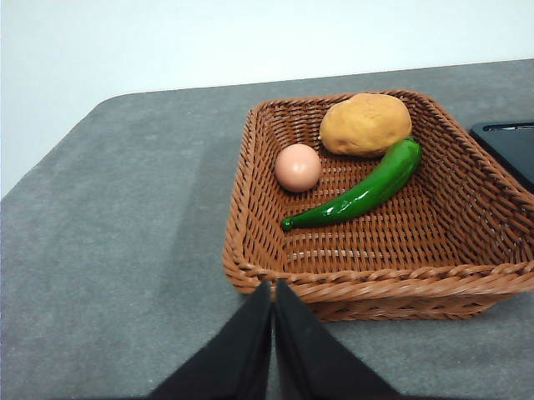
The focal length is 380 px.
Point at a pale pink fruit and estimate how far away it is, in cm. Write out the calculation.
Position in the image: (298, 167)
Edges: (274, 168), (320, 168)
Span in pixels = 320 - 274 = 46 px
Real span ≈ 4.2 cm
Depth = focal length × real span / span in pixels = 380 × 4.2 / 46 = 34.7 cm
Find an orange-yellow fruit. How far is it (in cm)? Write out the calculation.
Position in the image: (365, 124)
Edges: (320, 125), (411, 125)
Span in pixels = 411 - 320 = 91 px
Real span ≈ 9.0 cm
Depth = focal length × real span / span in pixels = 380 × 9.0 / 91 = 37.6 cm
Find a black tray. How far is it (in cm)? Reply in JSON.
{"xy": [509, 146], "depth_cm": 41.5}
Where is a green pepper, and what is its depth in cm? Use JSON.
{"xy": [359, 192], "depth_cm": 30.9}
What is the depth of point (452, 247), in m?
0.284
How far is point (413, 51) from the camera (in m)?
0.677
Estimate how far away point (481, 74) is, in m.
0.640
